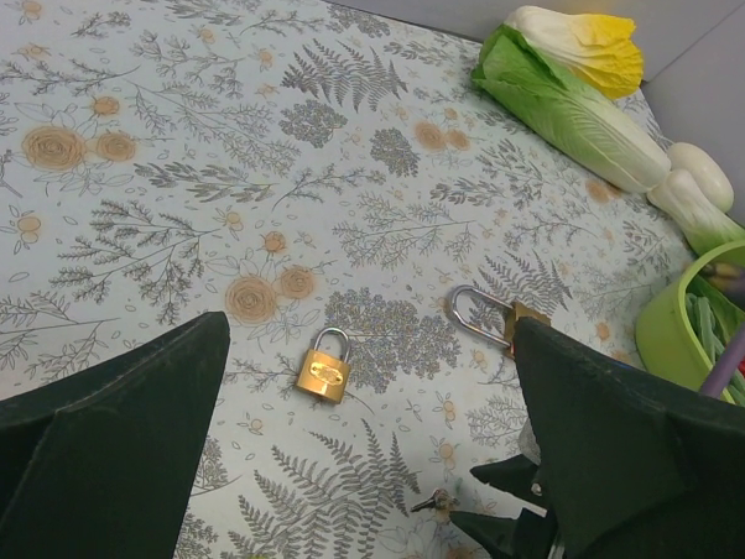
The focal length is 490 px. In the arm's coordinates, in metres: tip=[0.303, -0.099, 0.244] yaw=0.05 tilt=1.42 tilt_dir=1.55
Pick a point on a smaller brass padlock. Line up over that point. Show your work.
Smaller brass padlock: at (324, 372)
Spot straight below the gripper: (221, 442)
Gap right in the picture ≈ 0.066 m
Gap up in the picture ≈ 0.054 m
Picture right, in the arm's axes = (cos(yaw), sin(yaw)) = (cos(0.05), sin(0.05)) = (0.999, 0.050)
Picture up, in the arm's axes = (-sin(yaw), cos(yaw)) = (-0.050, 0.999)
Move = gap right * picture right + gap up * picture up = 0.066 * (0.999, 0.050) + 0.054 * (-0.050, 0.999) = (0.063, 0.057) m
Target = tip + move = (0.303, -0.099) + (0.063, 0.057) = (0.366, -0.042) m
Distance to move = sqrt(0.063^2 + 0.057^2) = 0.085 m
Lined up already (within 0.02 m)? 0.085 >= 0.02, so no
